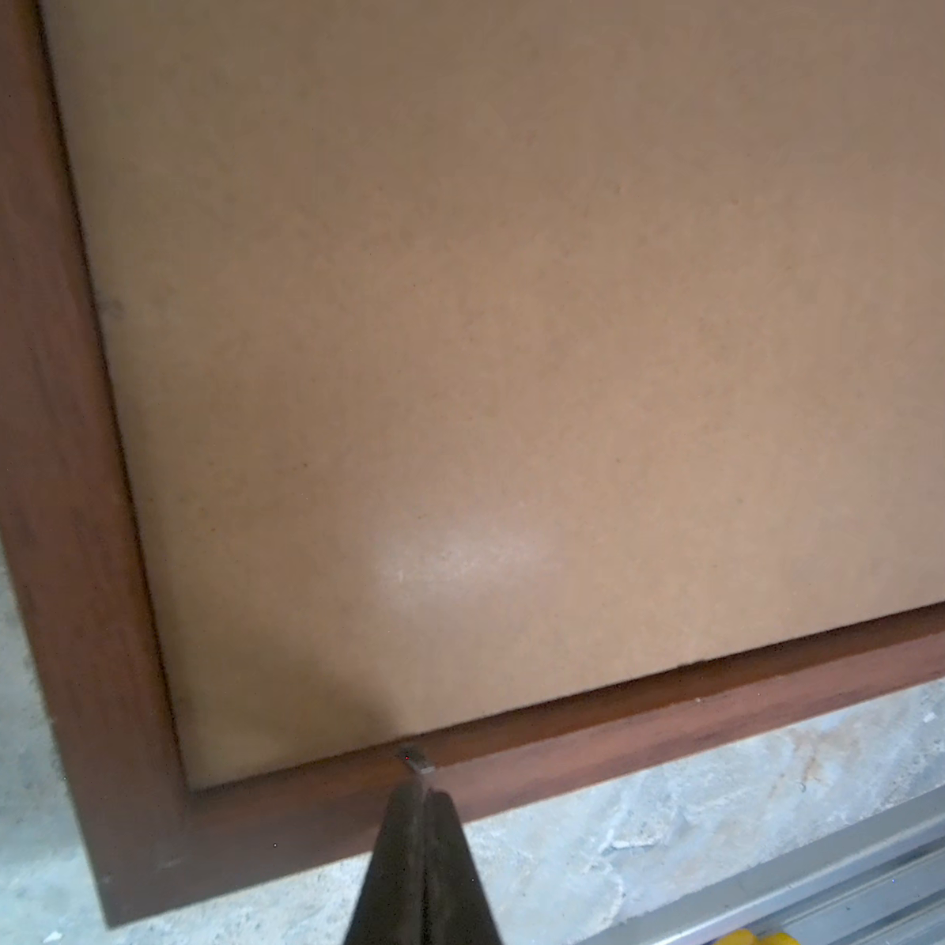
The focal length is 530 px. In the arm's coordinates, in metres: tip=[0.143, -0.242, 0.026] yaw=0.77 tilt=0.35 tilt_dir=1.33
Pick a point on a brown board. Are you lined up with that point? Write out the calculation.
Brown board: at (645, 338)
Spot straight below the gripper: (395, 762)
Offset right in the picture ≈ 0.048 m
Offset up in the picture ≈ 0.074 m
Picture right, in the arm's axes = (cos(yaw), sin(yaw)) = (cos(0.77), sin(0.77)) = (0.718, 0.696)
Picture up, in the arm's axes = (-sin(yaw), cos(yaw)) = (-0.696, 0.718)
Move = offset right · picture right + offset up · picture up = 0.048 · (0.718, 0.696) + 0.074 · (-0.696, 0.718) = (-0.017, 0.087) m
Goal = tip + move = (0.143, -0.242) + (-0.017, 0.087) = (0.126, -0.155) m
Length of the move = √((-0.017)² + 0.087²) = 0.089 m
Lined up (within 0.02 m)? 0.089 ≥ 0.02, so no
